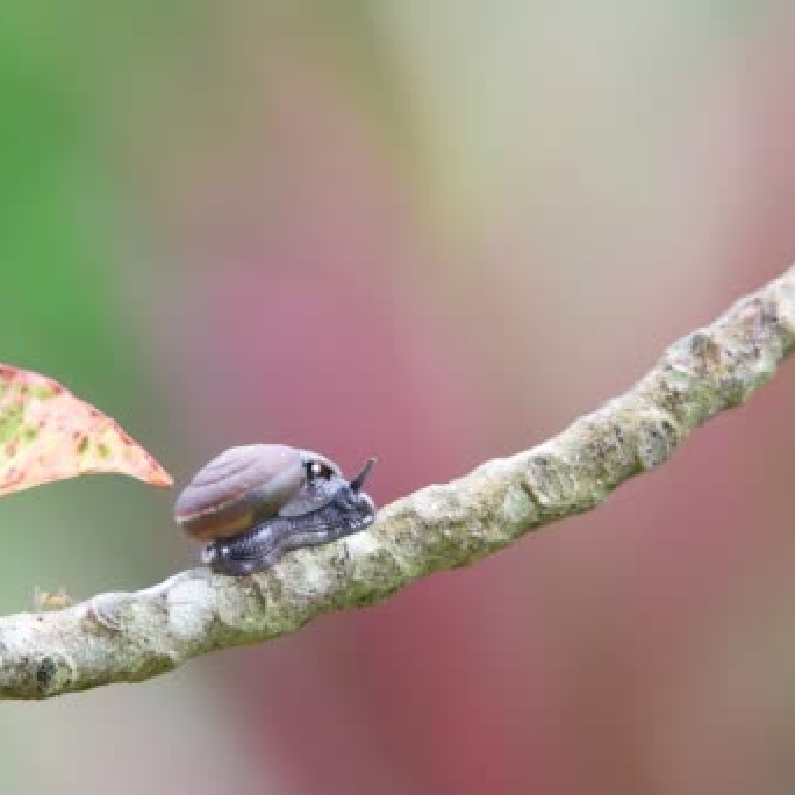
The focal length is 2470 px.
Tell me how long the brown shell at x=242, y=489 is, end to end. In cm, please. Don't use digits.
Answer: two centimetres
